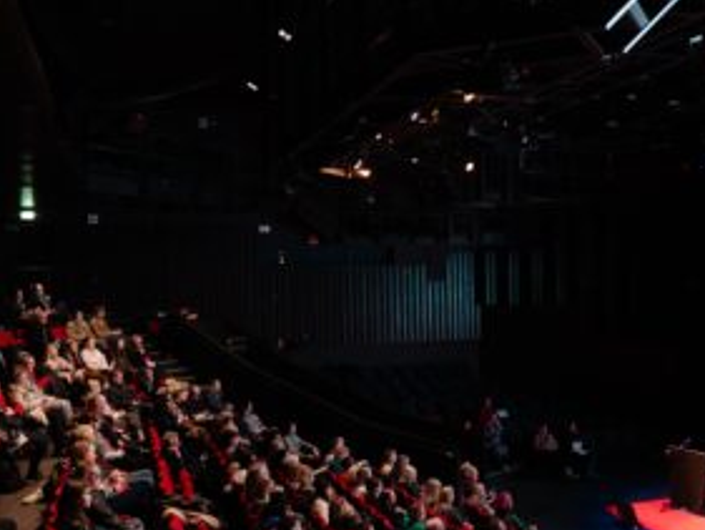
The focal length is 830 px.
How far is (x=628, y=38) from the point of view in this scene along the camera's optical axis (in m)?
7.04

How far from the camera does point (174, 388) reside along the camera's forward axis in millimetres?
14406

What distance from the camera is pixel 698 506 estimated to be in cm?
1099

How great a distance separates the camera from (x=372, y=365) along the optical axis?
21633 mm

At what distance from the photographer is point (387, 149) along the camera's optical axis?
42.9 ft

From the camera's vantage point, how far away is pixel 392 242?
21393 millimetres

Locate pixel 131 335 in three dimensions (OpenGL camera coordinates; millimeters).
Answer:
(-4340, -1448, -17453)

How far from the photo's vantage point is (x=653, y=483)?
515 inches

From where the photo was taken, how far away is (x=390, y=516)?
8634 millimetres

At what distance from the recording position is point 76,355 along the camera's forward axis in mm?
13203
